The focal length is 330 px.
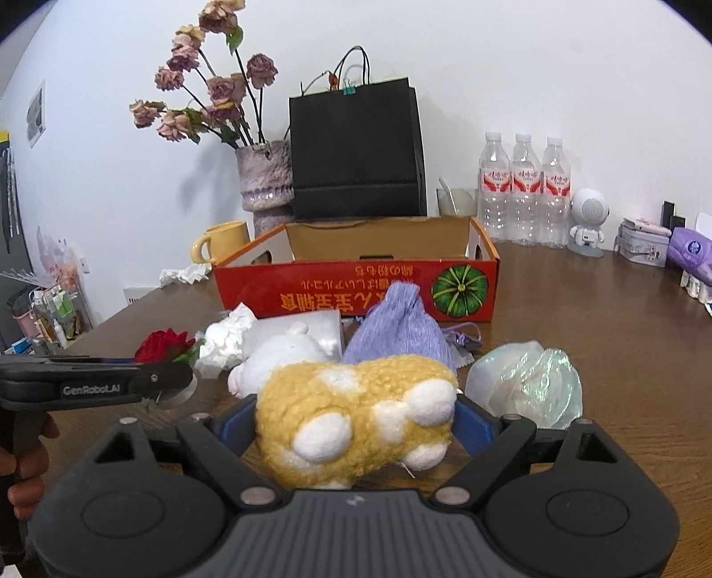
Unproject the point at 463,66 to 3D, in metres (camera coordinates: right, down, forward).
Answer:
(0.214, -0.511, 0.492)

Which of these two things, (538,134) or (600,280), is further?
(538,134)

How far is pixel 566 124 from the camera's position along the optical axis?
478 millimetres

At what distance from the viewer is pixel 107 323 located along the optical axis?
453mm

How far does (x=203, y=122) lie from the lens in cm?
56.8

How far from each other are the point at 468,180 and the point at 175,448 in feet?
2.25

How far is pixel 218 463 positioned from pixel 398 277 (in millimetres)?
286

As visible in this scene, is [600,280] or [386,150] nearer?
[600,280]

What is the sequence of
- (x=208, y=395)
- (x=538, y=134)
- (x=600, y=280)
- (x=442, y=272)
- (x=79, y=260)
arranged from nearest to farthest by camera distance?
(x=208, y=395) < (x=442, y=272) < (x=600, y=280) < (x=538, y=134) < (x=79, y=260)

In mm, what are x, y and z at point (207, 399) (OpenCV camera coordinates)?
(-129, 68, 258)

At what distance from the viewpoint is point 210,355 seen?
0.28m

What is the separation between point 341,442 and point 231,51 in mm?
598

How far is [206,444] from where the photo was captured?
73 millimetres

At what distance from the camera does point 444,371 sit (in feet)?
0.41

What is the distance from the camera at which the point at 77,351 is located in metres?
0.37

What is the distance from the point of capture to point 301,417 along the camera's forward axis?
0.341ft

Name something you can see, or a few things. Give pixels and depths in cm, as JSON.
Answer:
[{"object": "purple pouch", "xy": [398, 329], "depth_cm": 27.7}, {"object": "plush toy", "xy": [356, 418], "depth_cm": 11.1}, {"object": "red cardboard box", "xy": [356, 289], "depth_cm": 34.8}]

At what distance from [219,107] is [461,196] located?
50.6 centimetres
